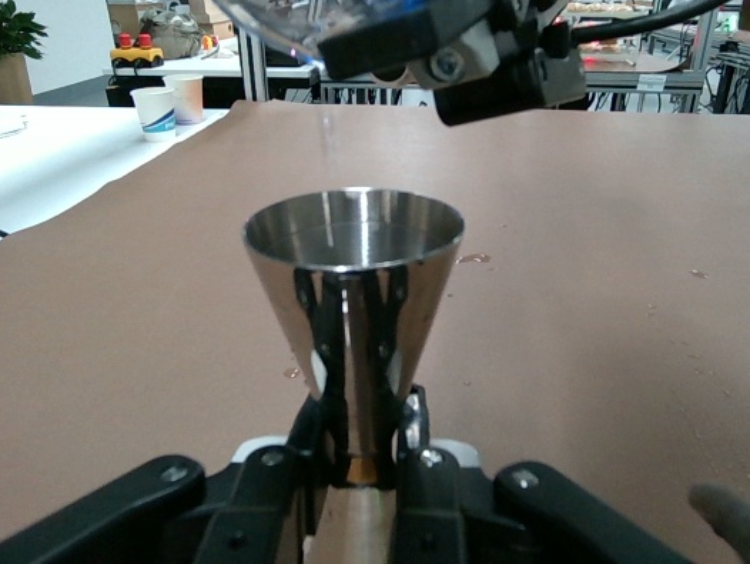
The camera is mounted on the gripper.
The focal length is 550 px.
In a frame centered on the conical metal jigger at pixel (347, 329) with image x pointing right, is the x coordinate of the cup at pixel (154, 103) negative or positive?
Negative.
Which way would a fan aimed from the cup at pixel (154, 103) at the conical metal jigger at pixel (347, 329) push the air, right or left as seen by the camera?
Right.
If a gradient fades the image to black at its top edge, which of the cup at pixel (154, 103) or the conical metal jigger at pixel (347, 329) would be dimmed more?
The cup.
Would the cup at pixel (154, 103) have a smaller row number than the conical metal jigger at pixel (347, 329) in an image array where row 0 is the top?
Yes.
